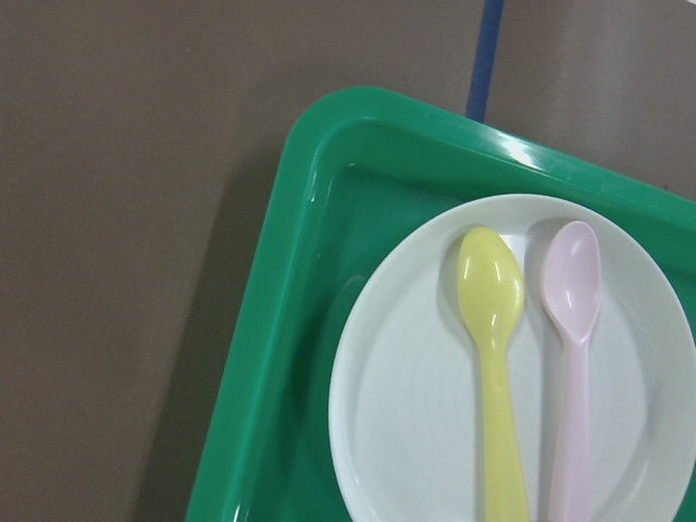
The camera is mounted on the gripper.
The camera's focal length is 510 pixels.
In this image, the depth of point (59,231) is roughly 0.196 m.
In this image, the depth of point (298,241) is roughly 0.189 m.
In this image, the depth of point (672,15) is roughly 0.293 m.
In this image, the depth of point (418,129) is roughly 0.206 m.
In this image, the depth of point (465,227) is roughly 0.224 m.
